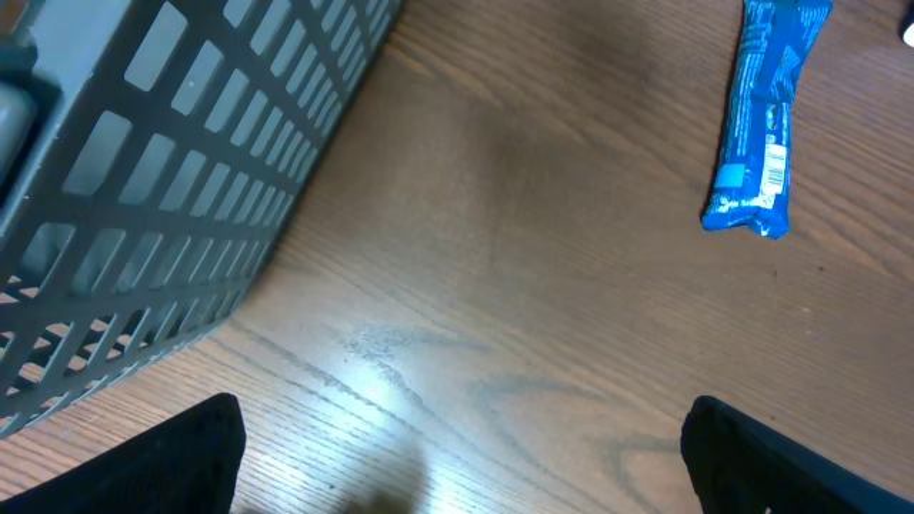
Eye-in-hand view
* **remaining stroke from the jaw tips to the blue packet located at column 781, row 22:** 13.0 inches
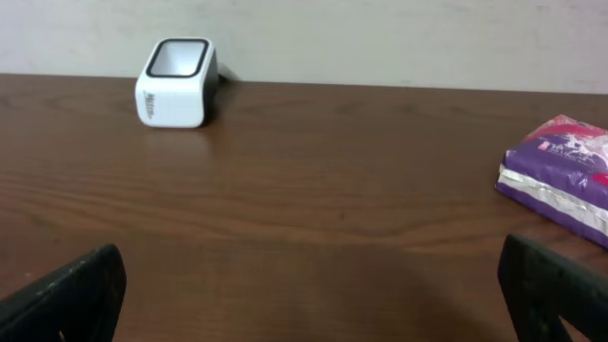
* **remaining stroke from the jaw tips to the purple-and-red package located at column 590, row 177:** 7.8 inches
